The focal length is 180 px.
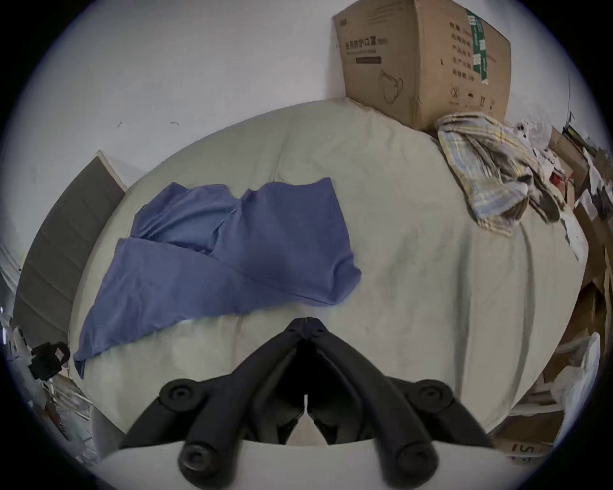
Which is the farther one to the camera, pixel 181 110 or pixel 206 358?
pixel 181 110

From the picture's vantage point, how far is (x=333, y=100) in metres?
0.708

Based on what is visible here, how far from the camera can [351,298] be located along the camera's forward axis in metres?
0.171

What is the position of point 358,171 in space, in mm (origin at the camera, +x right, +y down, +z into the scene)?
(90, -129, 292)

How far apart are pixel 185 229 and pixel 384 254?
30.6cm

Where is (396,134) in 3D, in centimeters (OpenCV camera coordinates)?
(23.0, -28.4, 37.1)

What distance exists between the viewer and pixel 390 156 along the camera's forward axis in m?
0.310

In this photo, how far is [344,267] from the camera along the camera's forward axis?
0.630 feet

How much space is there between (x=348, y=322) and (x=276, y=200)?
0.190 meters

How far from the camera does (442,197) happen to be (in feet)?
0.738

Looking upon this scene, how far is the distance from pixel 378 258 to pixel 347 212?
8.0cm

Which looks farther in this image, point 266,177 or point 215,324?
point 266,177

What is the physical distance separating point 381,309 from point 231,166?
0.446 m

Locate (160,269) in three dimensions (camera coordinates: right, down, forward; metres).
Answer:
(-0.220, 0.036, 0.215)

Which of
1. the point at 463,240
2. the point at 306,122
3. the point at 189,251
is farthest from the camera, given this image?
the point at 306,122

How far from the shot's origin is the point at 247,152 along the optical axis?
437 mm

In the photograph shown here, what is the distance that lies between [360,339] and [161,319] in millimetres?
247

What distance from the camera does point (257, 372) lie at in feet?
0.190

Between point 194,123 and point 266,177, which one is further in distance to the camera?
point 194,123

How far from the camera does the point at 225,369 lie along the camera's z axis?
148 mm

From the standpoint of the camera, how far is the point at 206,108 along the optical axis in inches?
25.91

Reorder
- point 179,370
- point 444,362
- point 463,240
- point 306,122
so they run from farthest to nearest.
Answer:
point 306,122 > point 463,240 > point 179,370 > point 444,362

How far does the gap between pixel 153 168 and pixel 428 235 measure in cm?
127.1
